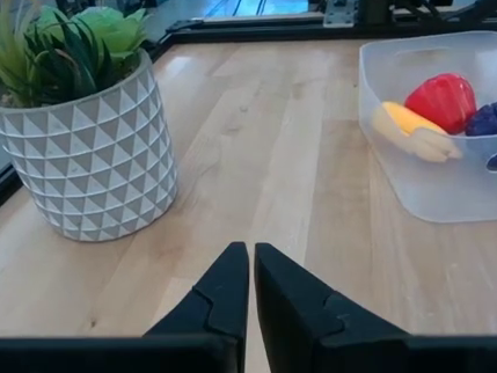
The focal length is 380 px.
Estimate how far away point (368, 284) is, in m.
0.262
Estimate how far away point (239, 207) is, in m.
0.341
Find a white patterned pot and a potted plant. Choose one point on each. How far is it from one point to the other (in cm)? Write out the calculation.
White patterned pot: pixel (88, 146), depth ≈ 26.9 cm
Potted plant: pixel (70, 100), depth ≈ 26.2 cm
Offset in the image plane ≈ 3.3 cm
Depth offset = 26.9 − 26.2 = 0.7 cm
Distance = √(offset in the image plane² + depth offset²) = √(3.3² + 0.7²) = 3.4 cm
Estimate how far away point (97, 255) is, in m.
0.315
